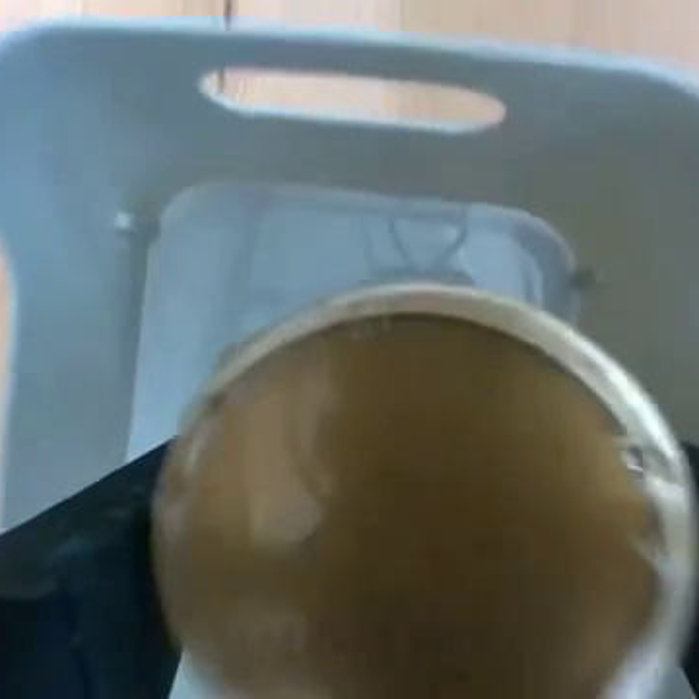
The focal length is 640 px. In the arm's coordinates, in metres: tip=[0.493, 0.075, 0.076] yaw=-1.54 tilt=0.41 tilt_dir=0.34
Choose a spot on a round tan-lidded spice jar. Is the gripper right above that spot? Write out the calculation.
Round tan-lidded spice jar: pixel (428, 494)
Going straight down, the gripper lands at: (408, 456)
Offset right in the picture ≈ 0.004 m
Offset up in the picture ≈ 0.001 m
Picture right, in the arm's axes = (cos(yaw), sin(yaw)) = (cos(-1.54), sin(-1.54)) = (0.031, -1.000)
Picture up, in the arm's axes = (-sin(yaw), cos(yaw)) = (1.000, 0.031)
Move = offset right * picture right + offset up * picture up = 0.004 * (0.031, -1.000) + 0.001 * (1.000, 0.031) = (0.001, -0.004) m
Target = tip + move = (0.493, 0.075) + (0.001, -0.004) = (0.494, 0.071) m
Length of the move = sqrt(0.001^2 + (-0.004)^2) = 0.004 m
Lined up (within 0.02 m)? 0.004 < 0.02, so yes
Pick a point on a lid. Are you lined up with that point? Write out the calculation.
Lid: pixel (212, 484)
Going straight down, the gripper lands at: (408, 456)
Offset right in the picture ≈ -0.020 m
Offset up in the picture ≈ 0.002 m
Picture right, in the arm's axes = (cos(yaw), sin(yaw)) = (cos(-1.54), sin(-1.54)) = (0.031, -1.000)
Picture up, in the arm's axes = (-sin(yaw), cos(yaw)) = (1.000, 0.031)
Move = offset right * picture right + offset up * picture up = -0.020 * (0.031, -1.000) + 0.002 * (1.000, 0.031) = (0.001, 0.020) m
Target = tip + move = (0.493, 0.075) + (0.001, 0.020) = (0.494, 0.095) m
Length of the move = sqrt(0.001^2 + 0.020^2) = 0.02002 m
Lined up (within 0.02 m)? 0.02002 >= 0.02, so no
